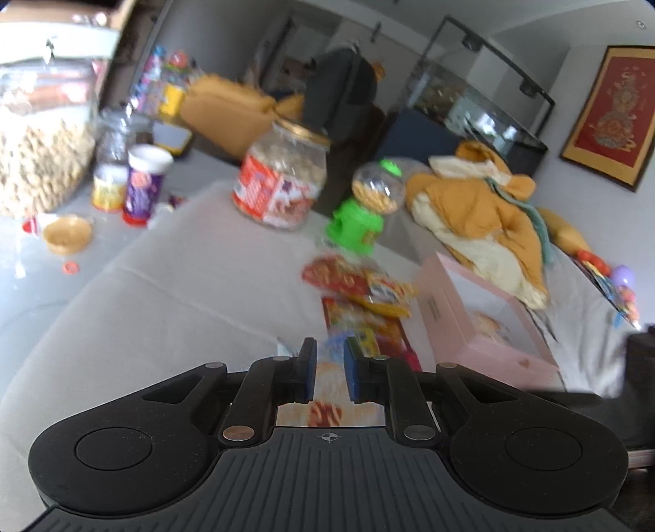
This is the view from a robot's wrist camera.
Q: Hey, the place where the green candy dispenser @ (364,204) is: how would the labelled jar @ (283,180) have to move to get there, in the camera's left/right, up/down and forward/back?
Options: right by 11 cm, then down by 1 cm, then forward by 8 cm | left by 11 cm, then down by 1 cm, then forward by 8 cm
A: right by 11 cm, then down by 1 cm, then forward by 8 cm
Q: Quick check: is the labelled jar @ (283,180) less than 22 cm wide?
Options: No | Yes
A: Yes
